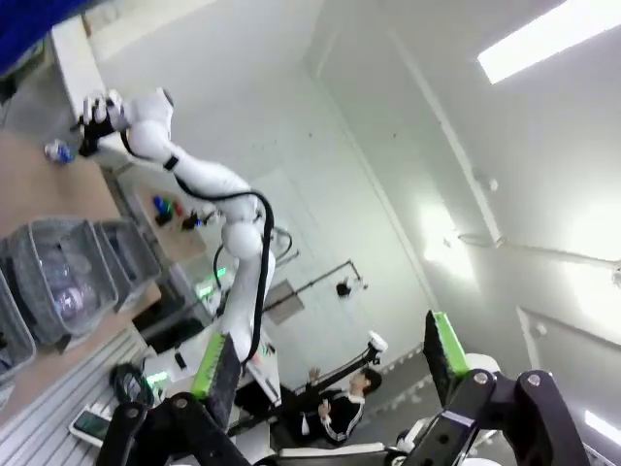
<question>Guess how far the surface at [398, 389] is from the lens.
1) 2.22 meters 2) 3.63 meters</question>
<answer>2</answer>
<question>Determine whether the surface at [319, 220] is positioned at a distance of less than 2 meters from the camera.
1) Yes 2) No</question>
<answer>2</answer>
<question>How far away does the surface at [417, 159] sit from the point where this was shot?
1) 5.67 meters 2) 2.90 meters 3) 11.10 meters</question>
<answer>2</answer>
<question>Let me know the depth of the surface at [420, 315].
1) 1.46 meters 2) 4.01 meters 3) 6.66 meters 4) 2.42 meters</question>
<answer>2</answer>
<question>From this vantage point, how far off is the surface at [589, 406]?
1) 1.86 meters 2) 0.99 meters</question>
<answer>1</answer>
